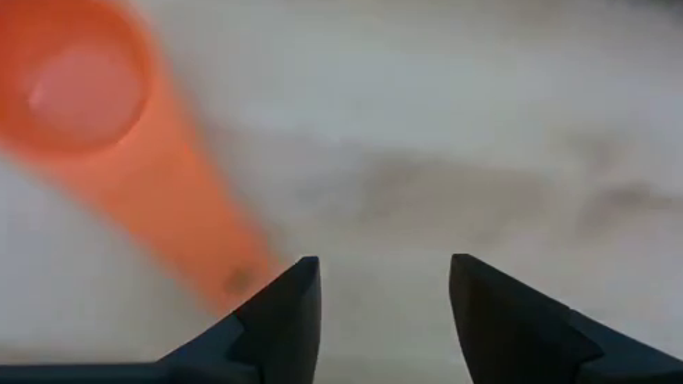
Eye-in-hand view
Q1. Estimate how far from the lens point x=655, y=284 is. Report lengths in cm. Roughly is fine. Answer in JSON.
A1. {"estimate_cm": 21}

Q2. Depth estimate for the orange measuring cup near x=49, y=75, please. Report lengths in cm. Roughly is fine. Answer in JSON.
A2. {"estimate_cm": 15}

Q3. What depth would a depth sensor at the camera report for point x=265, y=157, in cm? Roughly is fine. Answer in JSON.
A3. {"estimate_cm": 19}

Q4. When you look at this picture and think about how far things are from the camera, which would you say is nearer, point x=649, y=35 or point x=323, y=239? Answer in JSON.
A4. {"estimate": "point x=323, y=239"}

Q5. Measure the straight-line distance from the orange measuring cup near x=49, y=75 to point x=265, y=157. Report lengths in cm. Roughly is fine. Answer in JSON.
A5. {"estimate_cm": 8}

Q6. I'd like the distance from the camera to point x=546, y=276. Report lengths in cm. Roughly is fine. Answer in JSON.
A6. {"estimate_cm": 20}

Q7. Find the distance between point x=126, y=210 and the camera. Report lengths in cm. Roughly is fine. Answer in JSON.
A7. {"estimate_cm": 15}

